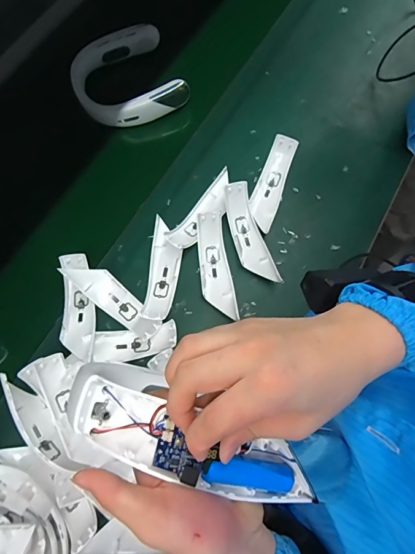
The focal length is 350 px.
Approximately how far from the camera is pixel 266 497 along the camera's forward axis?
0.242 metres

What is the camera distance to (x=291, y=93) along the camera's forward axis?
73.7cm

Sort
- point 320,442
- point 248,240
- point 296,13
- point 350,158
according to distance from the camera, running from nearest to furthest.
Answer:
1. point 320,442
2. point 248,240
3. point 350,158
4. point 296,13

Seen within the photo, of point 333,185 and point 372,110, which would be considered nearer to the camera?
point 333,185

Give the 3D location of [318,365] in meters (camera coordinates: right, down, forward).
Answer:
(0.064, 0.052, 0.203)

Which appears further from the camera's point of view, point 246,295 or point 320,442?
point 246,295

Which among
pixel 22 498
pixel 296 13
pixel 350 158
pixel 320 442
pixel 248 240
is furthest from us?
pixel 296 13

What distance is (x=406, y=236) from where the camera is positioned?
1.024 metres

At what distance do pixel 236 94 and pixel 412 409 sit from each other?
67.3 centimetres

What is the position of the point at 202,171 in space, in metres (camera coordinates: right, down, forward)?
(-0.009, -0.202, 0.669)

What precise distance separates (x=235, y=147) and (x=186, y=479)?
59.8cm

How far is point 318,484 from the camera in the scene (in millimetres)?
278

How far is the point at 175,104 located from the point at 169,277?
1.174 ft

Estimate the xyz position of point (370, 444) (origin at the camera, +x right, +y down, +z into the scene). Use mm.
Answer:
(115, 118, 246)

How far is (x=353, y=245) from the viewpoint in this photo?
622 millimetres

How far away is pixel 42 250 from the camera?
0.891m

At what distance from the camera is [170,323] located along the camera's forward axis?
52.7cm

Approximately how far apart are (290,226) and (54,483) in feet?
1.762

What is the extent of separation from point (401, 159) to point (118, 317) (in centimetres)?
61.8

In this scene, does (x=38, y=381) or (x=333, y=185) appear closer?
(x=38, y=381)

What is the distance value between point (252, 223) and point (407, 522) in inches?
19.02

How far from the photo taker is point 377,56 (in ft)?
2.509

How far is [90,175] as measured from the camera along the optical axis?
83.5cm
